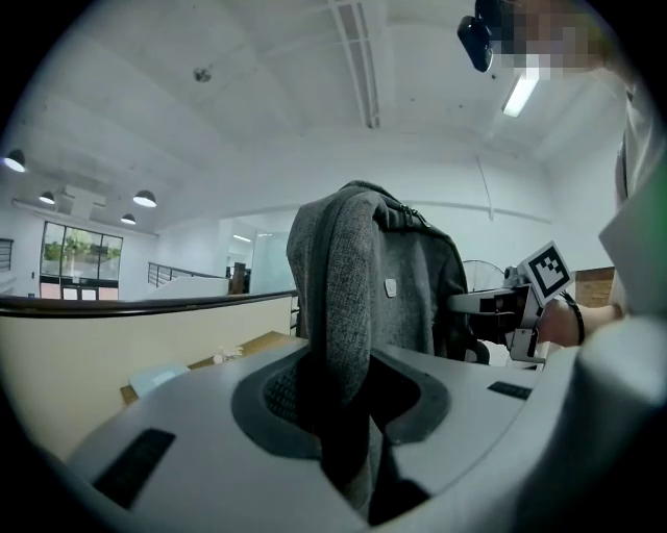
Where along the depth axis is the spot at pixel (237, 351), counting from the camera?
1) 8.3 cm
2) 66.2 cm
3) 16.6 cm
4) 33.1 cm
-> 2) 66.2 cm
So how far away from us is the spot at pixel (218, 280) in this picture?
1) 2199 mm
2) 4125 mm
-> 1) 2199 mm
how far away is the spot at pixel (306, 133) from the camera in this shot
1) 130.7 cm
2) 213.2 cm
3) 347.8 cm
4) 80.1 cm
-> 2) 213.2 cm
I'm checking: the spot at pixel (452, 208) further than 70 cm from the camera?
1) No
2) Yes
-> 2) Yes
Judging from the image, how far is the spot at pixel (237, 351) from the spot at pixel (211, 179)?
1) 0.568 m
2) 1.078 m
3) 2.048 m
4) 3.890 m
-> 4) 3.890 m
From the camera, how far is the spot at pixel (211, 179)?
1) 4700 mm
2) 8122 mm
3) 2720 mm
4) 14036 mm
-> 3) 2720 mm
